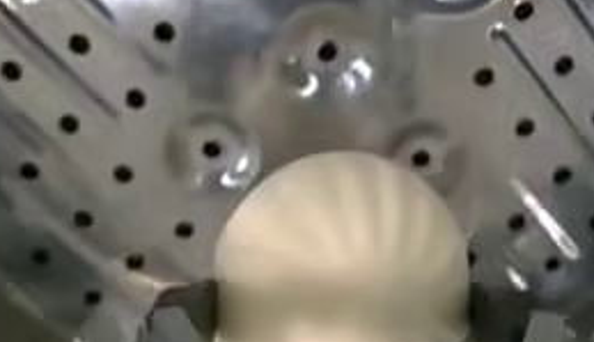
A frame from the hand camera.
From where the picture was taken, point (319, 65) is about 0.241 m away.
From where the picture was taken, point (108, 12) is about 0.232 m away.
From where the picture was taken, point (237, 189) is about 0.257 m away.
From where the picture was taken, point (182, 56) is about 0.239 m away.
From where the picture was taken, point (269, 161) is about 0.253 m away.
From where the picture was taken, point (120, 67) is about 0.240 m away.
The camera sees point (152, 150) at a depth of 0.253 m.
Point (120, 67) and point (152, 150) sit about 0.030 m from each other.
